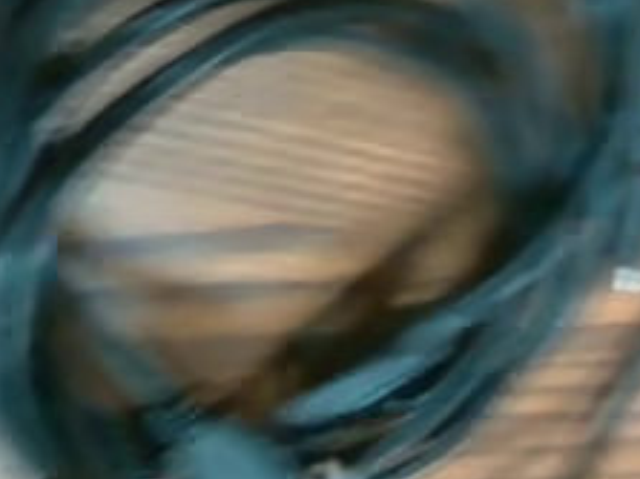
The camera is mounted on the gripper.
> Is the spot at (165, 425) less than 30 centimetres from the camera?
Yes.
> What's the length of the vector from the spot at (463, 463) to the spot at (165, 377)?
0.079 metres.
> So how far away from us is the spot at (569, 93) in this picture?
0.183 metres.
